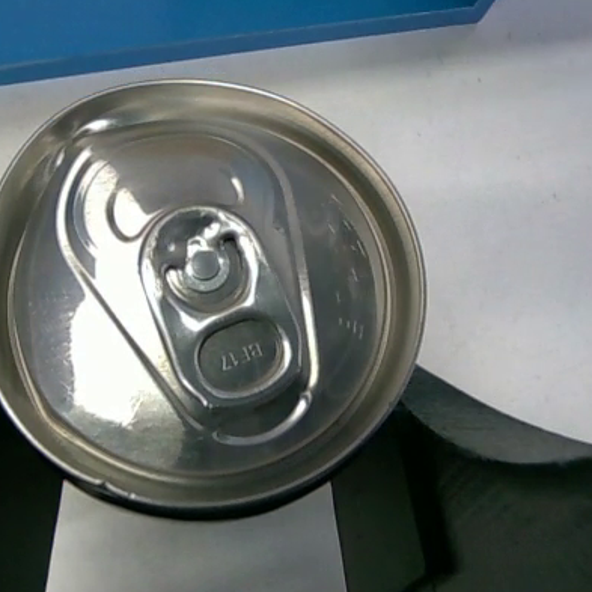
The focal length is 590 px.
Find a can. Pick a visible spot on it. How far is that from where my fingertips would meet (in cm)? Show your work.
Where the fingertips would meet: pixel (204, 313), depth ≈ 14.9 cm
Can: pixel (198, 292), depth ≈ 8.4 cm
Forward = object depth - fingertip depth = 8.4 - 14.9 = -6.5 cm
Right of the fingertips ≈ 0.2 cm
Down from the fingertips ≈ -1.1 cm
Distance = sqrt(forward^2 + right^2 + down^2) = sqrt((-6.5)^2 + 0.2^2 + (-1.1)^2) = 6.6 cm
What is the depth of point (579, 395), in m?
0.237
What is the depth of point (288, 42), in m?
0.284
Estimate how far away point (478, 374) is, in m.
0.232
